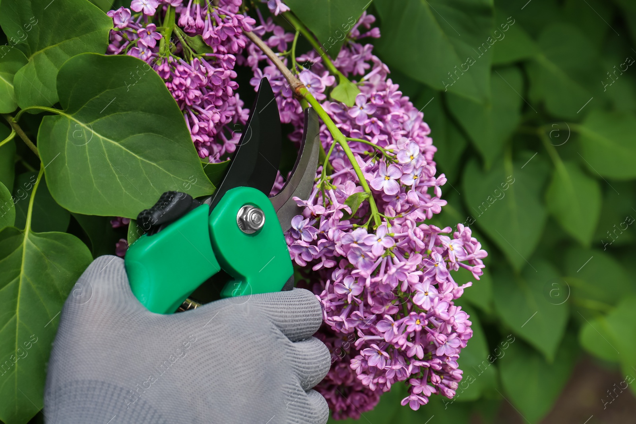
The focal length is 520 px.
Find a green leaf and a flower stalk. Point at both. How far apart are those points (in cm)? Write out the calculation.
Green leaf: at (116, 140), depth ≈ 23.3 cm
Flower stalk: at (324, 117), depth ≈ 25.5 cm
Difference across the image ≈ 9.4 cm
Depth difference = 25.5 − 23.3 = 2.2 cm
Distance = √(difference across the image² + depth difference²) = √(9.4² + 2.2²) = 9.7 cm
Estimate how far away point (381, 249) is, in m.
0.221
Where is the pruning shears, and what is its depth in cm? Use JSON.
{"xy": [227, 221], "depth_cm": 22.5}
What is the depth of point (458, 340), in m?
0.234
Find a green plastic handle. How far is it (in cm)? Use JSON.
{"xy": [209, 254], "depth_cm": 22.1}
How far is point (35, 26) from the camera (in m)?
0.244
